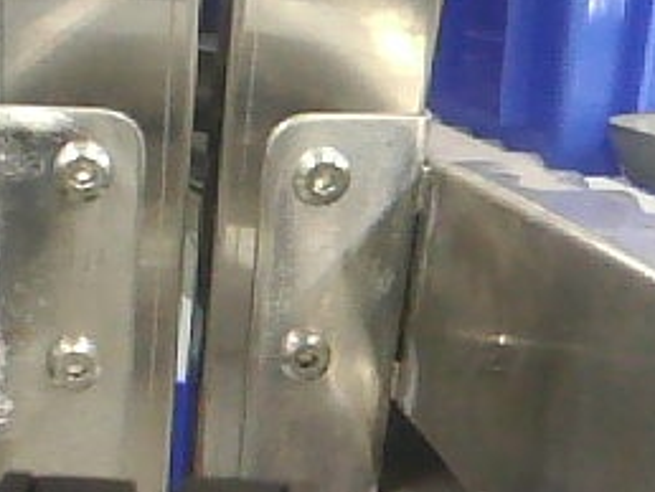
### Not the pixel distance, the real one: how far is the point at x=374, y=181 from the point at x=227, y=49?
1.8 in

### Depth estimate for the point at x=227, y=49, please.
10.6 in

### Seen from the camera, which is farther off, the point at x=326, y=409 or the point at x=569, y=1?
the point at x=569, y=1

